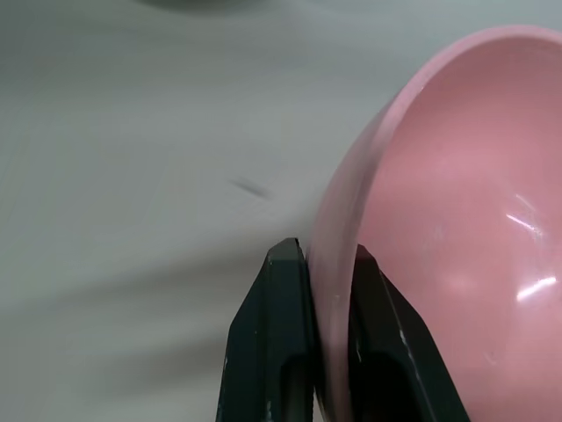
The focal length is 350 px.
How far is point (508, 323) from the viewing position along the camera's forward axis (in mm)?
146

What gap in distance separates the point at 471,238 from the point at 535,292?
0.133 ft

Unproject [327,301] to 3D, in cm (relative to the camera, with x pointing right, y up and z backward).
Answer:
(1.0, -1.7, -6.5)

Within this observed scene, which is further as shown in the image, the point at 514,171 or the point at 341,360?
the point at 514,171

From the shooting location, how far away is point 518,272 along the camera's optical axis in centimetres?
14.5

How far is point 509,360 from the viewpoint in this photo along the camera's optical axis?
14.4cm

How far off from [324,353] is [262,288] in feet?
0.055

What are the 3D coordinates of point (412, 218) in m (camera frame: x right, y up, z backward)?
(0.050, -0.003, -0.126)

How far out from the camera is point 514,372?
0.467ft

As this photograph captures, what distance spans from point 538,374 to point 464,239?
0.217ft

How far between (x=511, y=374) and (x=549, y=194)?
0.075 metres

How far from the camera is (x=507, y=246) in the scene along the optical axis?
0.470ft

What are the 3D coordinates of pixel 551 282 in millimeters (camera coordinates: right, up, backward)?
(116, -30, -144)

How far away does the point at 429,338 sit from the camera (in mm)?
62

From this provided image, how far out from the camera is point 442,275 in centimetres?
13.7

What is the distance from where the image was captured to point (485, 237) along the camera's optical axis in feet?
0.457

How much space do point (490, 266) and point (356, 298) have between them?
0.107 meters

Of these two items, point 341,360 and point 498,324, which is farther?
point 498,324

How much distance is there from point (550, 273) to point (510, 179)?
0.044 m

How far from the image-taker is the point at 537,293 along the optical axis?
14.5 centimetres

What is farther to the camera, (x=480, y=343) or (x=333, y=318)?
(x=480, y=343)
